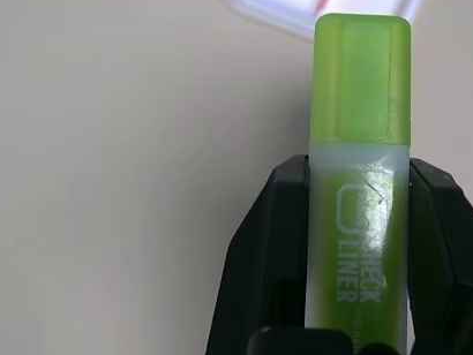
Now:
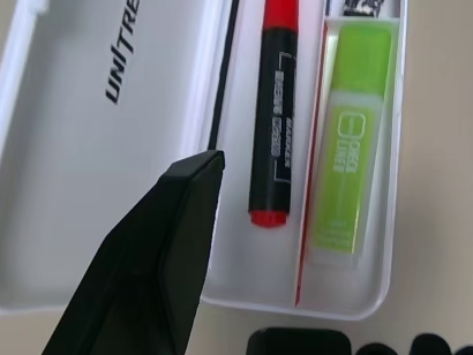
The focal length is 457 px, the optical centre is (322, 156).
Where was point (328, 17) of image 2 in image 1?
out of view
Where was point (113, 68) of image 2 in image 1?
out of view
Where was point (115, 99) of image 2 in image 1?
out of view
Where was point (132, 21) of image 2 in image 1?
out of view
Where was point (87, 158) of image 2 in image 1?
out of view
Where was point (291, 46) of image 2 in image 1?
out of view
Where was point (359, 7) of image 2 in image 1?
out of view
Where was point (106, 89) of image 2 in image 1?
out of view
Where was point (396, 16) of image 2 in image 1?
out of view
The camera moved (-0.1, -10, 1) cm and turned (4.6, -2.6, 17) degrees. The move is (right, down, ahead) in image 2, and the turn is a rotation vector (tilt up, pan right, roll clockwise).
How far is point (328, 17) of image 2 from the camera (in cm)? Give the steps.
Same point in image 1: out of view, so can't triangulate
Estimated depth ≈ 22.1 cm
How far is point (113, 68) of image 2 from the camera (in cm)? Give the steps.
Same point in image 1: out of view, so can't triangulate
Estimated depth ≈ 17.1 cm
